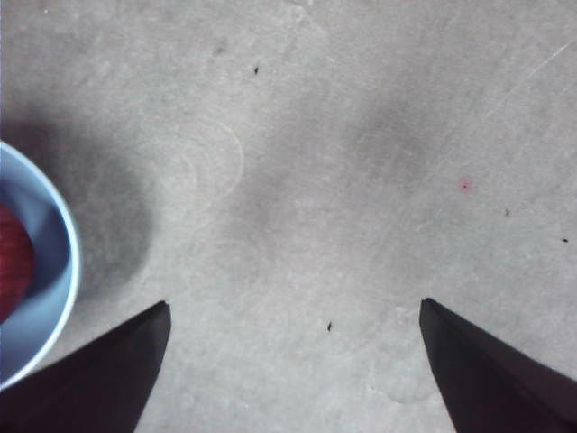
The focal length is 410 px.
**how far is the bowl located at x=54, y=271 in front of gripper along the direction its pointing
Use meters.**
0.087

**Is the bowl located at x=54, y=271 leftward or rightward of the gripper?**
left

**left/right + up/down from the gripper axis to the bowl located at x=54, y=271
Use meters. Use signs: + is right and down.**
[-0.128, 0.034]

